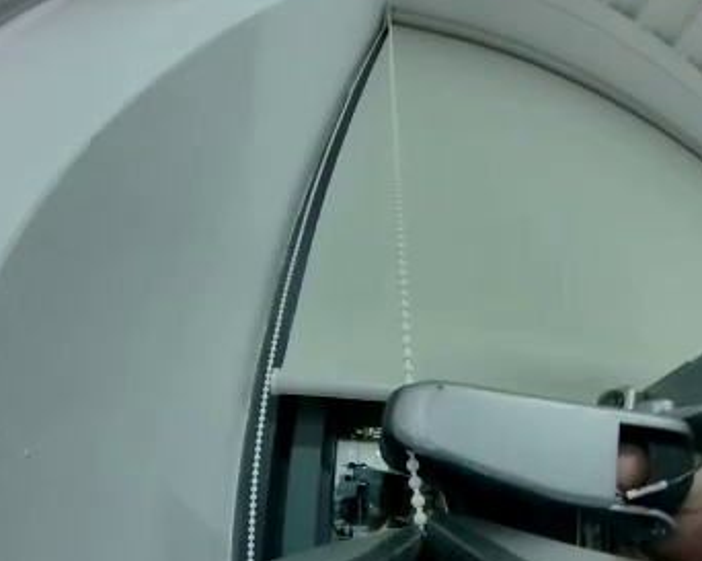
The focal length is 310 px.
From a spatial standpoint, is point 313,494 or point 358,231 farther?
point 358,231

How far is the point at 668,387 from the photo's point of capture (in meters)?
0.088

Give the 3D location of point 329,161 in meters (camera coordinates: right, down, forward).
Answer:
(-0.030, -0.154, 0.416)

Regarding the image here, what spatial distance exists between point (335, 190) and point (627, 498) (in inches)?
15.13

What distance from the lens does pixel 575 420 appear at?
69 mm

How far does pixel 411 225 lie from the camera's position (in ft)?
1.156

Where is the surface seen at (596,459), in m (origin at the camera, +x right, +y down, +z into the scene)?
(0.071, 0.048, 0.061)

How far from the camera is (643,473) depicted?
0.059 metres

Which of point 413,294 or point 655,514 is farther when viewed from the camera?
point 413,294

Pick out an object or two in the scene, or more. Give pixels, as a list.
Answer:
- bead chain (403, 259)

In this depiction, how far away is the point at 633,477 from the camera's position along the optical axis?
59mm

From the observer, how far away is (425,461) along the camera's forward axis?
3.10 inches

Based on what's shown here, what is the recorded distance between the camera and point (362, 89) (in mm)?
557

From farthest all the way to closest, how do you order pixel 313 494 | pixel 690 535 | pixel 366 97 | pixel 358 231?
pixel 366 97 > pixel 358 231 > pixel 313 494 > pixel 690 535

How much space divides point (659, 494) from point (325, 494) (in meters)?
0.267

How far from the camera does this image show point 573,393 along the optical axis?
23.4 centimetres

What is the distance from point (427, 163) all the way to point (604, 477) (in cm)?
42.9

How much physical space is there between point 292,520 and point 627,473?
0.913 feet
